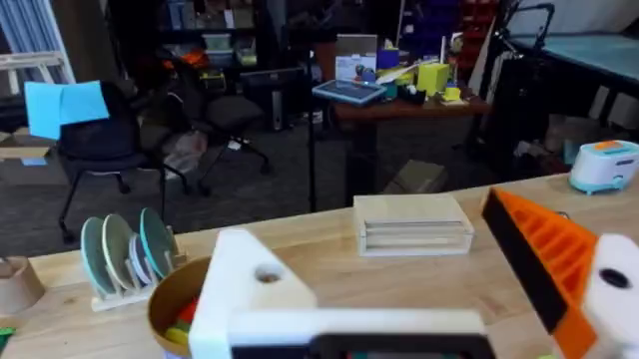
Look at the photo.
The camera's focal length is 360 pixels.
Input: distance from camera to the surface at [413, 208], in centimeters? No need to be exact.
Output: 64 cm
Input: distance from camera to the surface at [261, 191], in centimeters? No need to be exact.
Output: 250 cm
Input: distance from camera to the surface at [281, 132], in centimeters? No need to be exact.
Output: 341 cm
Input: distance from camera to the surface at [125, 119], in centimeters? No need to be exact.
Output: 180 cm
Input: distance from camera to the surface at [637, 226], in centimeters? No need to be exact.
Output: 67 cm
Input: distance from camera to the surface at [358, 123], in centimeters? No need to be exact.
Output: 161 cm
